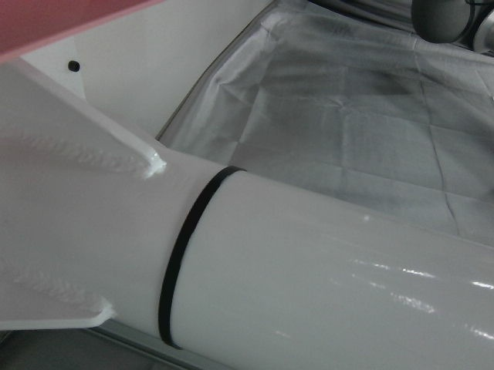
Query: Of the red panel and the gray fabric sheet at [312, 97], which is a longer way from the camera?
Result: The gray fabric sheet is the more distant one.
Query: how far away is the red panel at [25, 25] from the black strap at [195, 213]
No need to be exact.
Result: My estimate is 136 millimetres.
